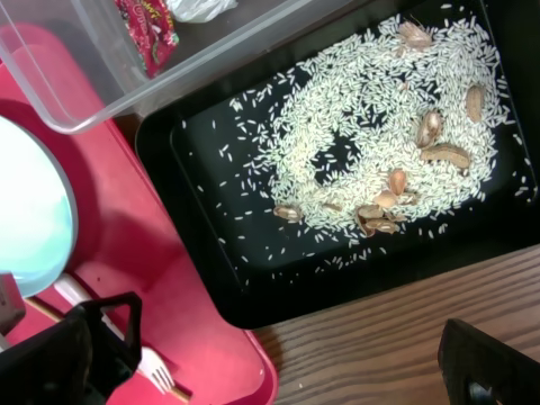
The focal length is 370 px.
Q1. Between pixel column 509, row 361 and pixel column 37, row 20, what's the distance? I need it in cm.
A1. About 29.2 centimeters.

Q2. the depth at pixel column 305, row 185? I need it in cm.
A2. That's 29.4 centimeters.

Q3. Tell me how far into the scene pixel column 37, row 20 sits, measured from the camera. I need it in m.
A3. Around 0.230 meters.

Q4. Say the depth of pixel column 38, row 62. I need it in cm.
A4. Estimated at 21.1 centimeters.

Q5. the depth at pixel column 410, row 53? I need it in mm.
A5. The depth is 257 millimeters.

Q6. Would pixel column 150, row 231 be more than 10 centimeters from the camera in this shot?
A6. yes

